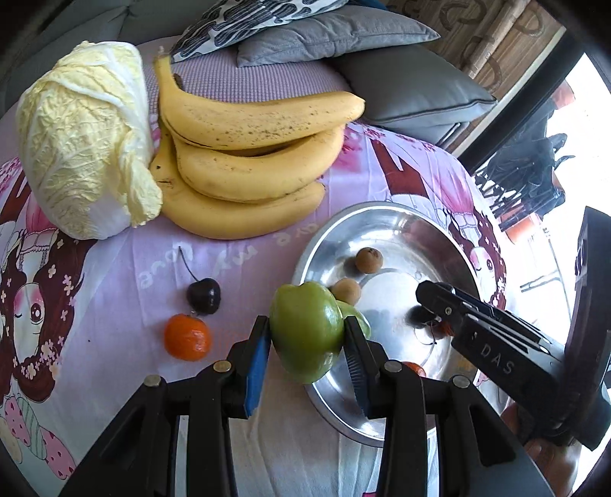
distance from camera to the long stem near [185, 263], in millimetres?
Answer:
The long stem near [185, 263] has a depth from the camera of 178 mm.
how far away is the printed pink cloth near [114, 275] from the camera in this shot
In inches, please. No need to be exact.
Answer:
Seen from the camera, the printed pink cloth near [114, 275] lies at a depth of 6 in.
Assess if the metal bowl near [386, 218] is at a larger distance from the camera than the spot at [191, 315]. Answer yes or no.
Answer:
Yes.
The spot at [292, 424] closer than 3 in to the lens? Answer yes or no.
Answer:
No.
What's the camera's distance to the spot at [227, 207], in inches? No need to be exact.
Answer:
In this image, the depth of the spot at [227, 207] is roughly 7 in.
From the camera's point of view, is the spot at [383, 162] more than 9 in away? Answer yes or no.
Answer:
Yes.
